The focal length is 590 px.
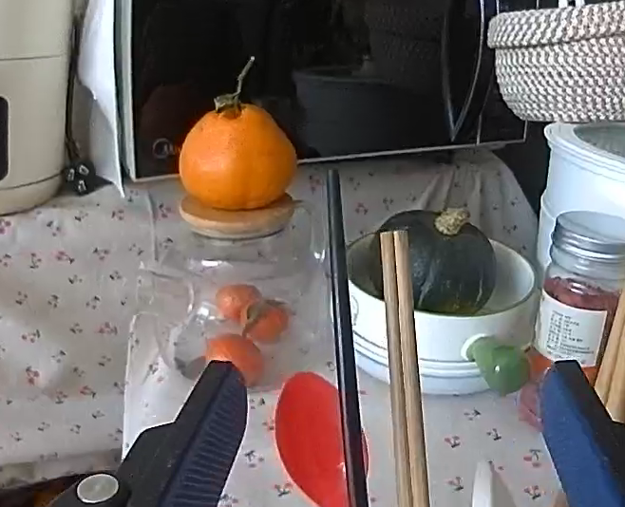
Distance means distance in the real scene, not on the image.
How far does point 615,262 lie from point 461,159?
1.283ft

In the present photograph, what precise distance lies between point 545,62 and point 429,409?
298mm

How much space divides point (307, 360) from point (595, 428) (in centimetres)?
37.4

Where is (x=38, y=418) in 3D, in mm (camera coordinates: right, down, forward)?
(-274, 162, 515)

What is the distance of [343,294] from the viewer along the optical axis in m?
0.175

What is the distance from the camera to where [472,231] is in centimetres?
43.9

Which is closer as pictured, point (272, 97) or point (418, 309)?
point (418, 309)

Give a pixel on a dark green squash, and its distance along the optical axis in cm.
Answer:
(442,261), 40.5 cm

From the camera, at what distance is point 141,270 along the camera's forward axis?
0.546 m

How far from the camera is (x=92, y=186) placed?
21.51 inches

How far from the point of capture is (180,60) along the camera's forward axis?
45.4 centimetres

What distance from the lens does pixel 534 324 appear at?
0.381m

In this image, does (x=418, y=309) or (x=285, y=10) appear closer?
(x=418, y=309)

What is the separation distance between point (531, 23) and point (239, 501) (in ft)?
1.377

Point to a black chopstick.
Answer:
(352,418)

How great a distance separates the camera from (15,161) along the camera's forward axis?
47.7 centimetres

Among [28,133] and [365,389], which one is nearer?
[365,389]

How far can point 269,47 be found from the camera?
48.8cm

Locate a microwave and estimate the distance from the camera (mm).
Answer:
[318,27], 501 mm

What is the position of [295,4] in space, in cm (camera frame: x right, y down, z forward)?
(-1.9, -21.8, 48.0)
